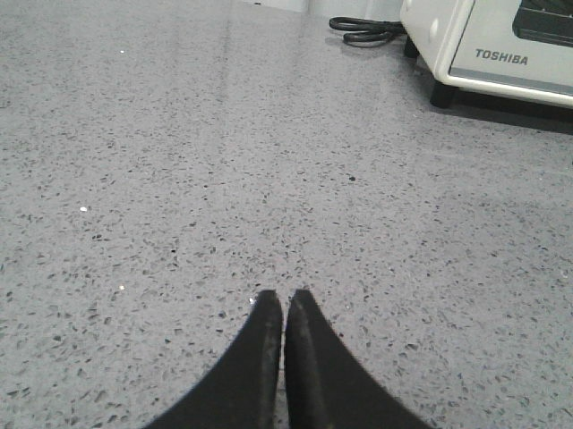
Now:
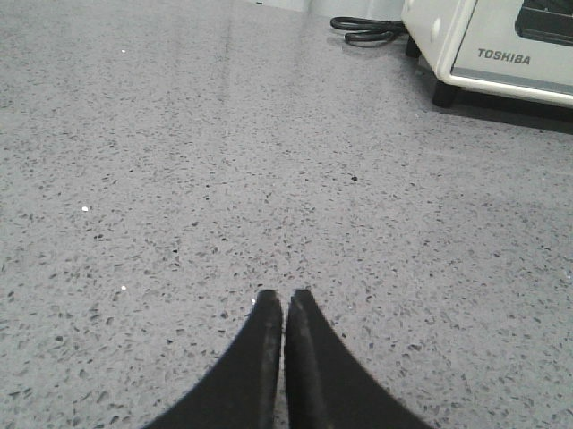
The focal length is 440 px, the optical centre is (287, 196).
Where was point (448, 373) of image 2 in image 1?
[444, 372]
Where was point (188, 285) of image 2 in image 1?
[186, 285]
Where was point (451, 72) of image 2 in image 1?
[449, 73]
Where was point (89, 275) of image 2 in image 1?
[87, 275]
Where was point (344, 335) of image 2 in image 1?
[341, 335]
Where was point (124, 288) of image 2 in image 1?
[122, 288]
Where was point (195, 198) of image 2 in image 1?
[193, 199]
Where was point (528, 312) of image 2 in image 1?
[525, 311]
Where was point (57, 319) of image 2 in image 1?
[56, 319]
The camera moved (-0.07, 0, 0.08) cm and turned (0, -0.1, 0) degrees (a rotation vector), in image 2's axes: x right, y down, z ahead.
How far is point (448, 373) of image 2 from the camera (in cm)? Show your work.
Same point in image 1: (444, 372)
Lens distortion: small
Without the rotation = (444, 372) rotated by (0, 0.1, 0) degrees = (445, 372)
Shift in x = 445 - 448 = -3 px, too small to triangulate
Depth by eye ≈ 15.9 cm
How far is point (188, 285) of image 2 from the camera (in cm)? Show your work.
Same point in image 1: (186, 285)
Lens distortion: small
Without the rotation = (186, 285) rotated by (0, 0.1, 0) degrees = (187, 285)
Shift in x = 187 - 188 = -1 px, too small to triangulate
Depth by eye ≈ 17.5 cm
